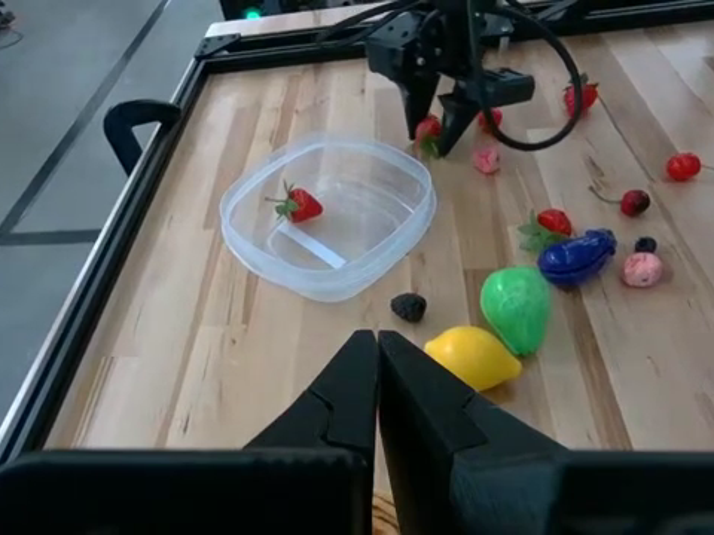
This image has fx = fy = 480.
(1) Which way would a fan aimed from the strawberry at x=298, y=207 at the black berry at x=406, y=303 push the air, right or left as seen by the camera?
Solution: right
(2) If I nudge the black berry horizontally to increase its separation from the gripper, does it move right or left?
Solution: right
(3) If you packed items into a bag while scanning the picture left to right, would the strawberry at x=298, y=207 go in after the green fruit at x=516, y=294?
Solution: no
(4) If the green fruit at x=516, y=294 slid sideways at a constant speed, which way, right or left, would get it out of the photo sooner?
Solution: right
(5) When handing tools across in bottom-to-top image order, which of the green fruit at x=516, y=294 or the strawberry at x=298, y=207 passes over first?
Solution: the green fruit
